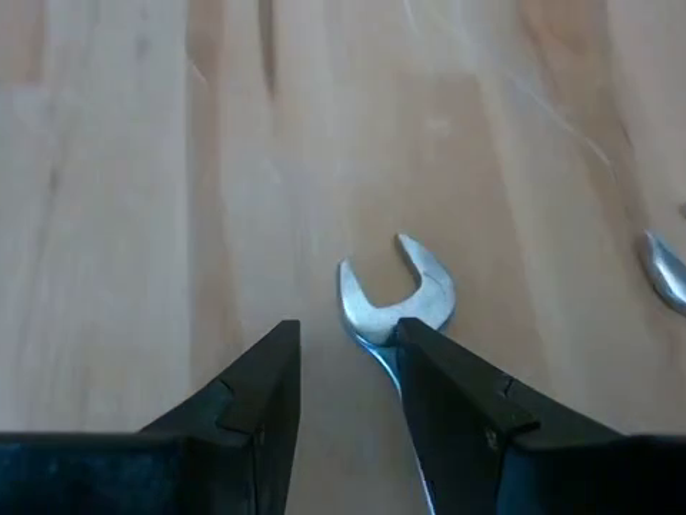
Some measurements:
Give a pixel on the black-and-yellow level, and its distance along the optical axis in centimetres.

Not in frame

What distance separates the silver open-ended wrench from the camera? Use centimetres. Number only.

10.7

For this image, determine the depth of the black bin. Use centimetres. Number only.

Can't see any black bin

